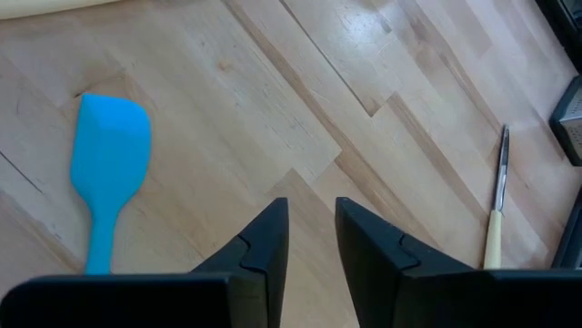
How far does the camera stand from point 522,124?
0.355 m

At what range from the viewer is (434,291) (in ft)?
0.165

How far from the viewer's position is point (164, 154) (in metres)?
0.187

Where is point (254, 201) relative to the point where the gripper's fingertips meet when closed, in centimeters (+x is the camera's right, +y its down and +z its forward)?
(-3.5, 0.9, 9.7)

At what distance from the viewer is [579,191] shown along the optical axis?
382 mm

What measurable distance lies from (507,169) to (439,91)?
0.125 metres

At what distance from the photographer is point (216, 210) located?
196 millimetres

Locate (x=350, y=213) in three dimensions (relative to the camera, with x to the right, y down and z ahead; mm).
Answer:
(19, 16, 90)

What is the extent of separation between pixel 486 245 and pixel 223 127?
0.926 ft

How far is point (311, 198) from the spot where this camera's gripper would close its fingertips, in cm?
11.6

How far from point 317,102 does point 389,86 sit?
82 millimetres

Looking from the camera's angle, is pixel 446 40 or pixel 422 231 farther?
pixel 446 40

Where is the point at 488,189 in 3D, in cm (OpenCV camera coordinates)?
(21.1, 2.9, 31.1)

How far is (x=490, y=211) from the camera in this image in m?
0.307

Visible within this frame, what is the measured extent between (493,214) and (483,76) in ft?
0.514

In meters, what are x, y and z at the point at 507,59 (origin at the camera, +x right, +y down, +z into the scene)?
(0.271, -0.126, 0.363)

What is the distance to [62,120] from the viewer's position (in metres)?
0.168

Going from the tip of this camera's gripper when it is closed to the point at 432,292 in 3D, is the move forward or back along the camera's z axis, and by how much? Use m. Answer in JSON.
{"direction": "back", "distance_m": 0.058}

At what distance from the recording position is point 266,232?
76 millimetres

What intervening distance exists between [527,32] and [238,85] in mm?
414

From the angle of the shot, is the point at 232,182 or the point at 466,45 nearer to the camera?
the point at 232,182

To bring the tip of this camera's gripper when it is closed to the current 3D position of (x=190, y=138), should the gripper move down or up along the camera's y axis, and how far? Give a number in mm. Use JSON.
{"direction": "up", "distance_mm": 33}

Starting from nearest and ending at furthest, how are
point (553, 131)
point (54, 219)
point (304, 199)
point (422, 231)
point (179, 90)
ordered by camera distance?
point (54, 219), point (179, 90), point (304, 199), point (422, 231), point (553, 131)

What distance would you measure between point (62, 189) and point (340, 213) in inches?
6.16

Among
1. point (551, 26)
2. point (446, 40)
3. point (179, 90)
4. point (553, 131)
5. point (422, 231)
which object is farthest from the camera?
point (551, 26)

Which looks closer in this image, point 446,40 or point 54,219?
point 54,219

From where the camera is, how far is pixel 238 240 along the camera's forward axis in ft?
0.235
